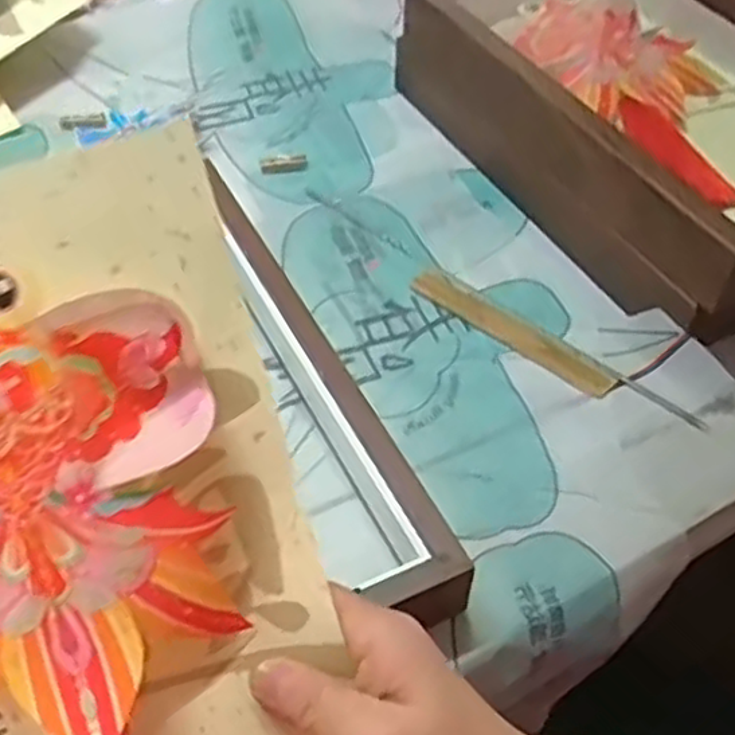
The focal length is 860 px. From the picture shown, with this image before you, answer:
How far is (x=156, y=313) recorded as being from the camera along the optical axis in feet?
0.91

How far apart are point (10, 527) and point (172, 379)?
71 mm

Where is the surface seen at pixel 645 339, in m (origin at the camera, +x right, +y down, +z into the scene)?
(0.167, -0.016, 0.523)

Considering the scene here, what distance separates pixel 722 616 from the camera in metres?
1.11

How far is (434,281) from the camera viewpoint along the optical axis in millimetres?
580

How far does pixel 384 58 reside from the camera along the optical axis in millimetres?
770

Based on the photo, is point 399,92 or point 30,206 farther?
point 399,92

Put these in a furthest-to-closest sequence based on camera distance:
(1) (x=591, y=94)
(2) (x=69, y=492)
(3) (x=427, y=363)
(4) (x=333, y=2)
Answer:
(4) (x=333, y=2) → (1) (x=591, y=94) → (3) (x=427, y=363) → (2) (x=69, y=492)

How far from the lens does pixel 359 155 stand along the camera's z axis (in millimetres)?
679

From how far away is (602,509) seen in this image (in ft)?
1.52

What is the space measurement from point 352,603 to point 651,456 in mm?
243

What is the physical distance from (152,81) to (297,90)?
0.418 ft

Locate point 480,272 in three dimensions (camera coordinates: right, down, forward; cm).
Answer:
(7.6, -6.3, 58.6)

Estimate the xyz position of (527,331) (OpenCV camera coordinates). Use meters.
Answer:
(0.100, -0.022, 0.546)

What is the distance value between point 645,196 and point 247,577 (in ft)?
1.10

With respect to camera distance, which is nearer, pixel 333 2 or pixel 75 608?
pixel 75 608

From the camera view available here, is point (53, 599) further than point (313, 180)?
No

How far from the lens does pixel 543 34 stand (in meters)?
0.66

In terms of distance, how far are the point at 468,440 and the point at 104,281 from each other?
0.26 meters

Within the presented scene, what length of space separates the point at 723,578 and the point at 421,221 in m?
0.72

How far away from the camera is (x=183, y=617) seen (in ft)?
0.94

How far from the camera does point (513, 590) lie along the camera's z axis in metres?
0.43

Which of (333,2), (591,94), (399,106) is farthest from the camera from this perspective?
(333,2)
